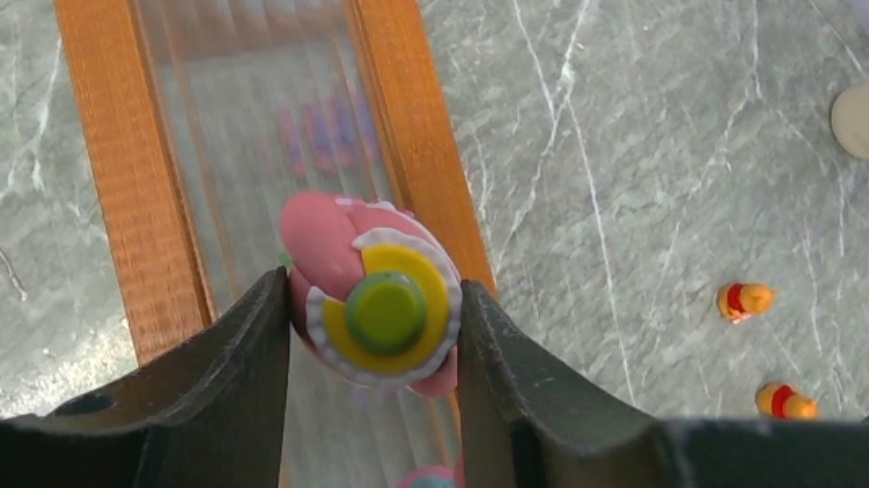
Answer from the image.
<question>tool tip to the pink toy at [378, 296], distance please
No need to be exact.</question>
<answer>2 cm</answer>
